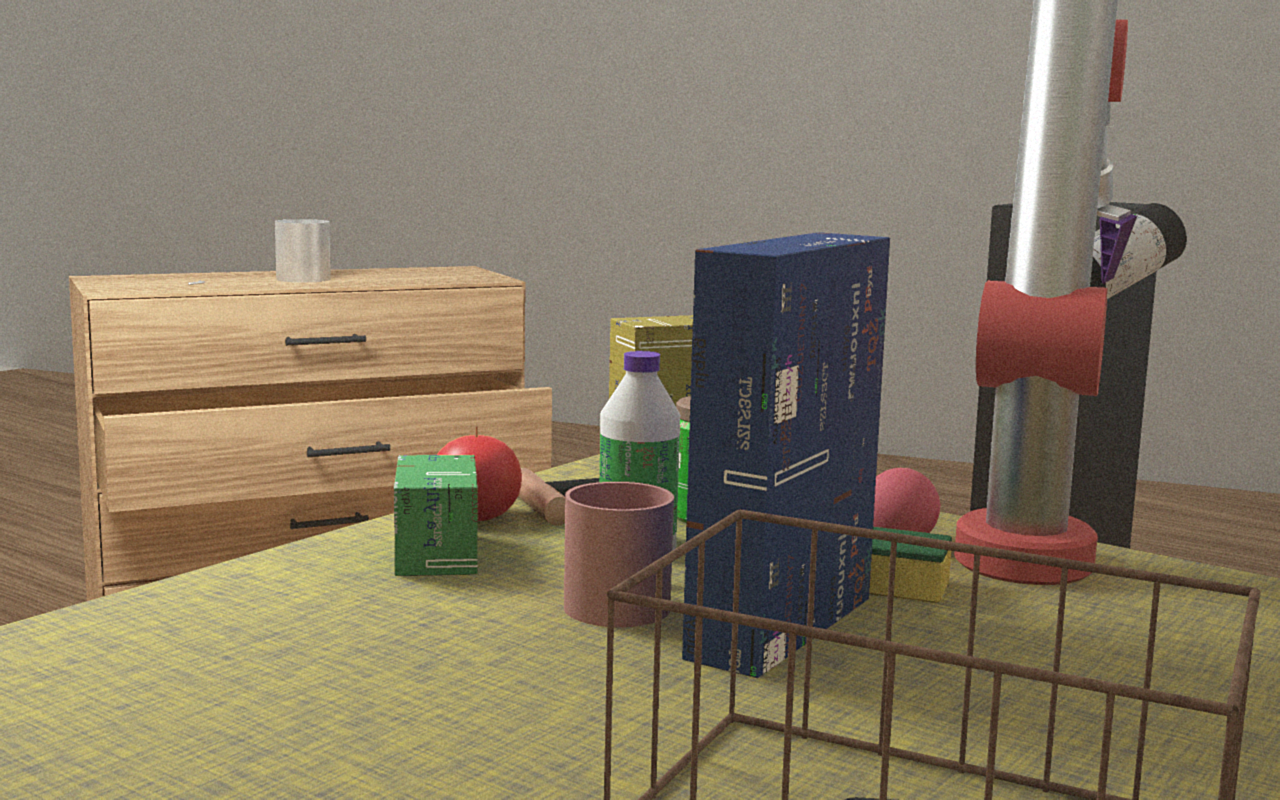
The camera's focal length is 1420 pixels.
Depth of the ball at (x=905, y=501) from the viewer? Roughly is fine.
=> 121 cm
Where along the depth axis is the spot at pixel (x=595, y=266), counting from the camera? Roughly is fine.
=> 473 cm
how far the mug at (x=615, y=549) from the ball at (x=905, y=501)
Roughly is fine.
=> 31 cm
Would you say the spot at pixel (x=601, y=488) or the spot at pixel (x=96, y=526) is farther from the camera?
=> the spot at pixel (x=96, y=526)
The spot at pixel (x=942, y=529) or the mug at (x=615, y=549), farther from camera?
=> the spot at pixel (x=942, y=529)
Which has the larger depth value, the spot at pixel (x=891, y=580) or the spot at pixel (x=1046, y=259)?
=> the spot at pixel (x=1046, y=259)
